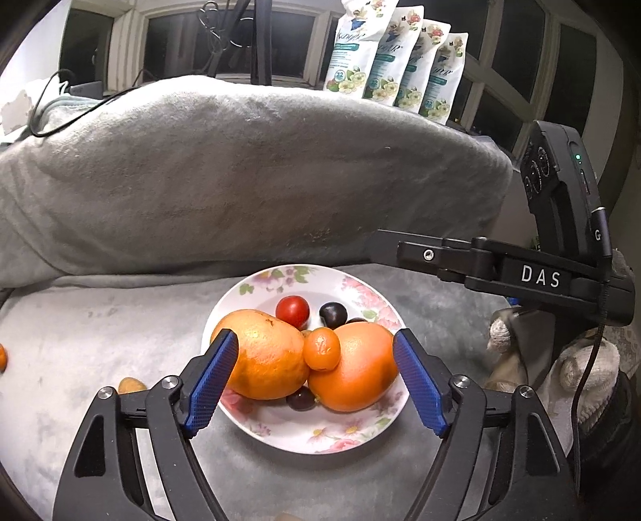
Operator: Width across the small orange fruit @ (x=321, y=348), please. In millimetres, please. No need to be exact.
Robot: 23 mm
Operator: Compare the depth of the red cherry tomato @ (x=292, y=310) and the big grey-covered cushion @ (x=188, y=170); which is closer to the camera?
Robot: the big grey-covered cushion
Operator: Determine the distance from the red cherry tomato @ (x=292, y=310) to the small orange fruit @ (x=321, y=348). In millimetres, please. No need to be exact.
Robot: 76 mm
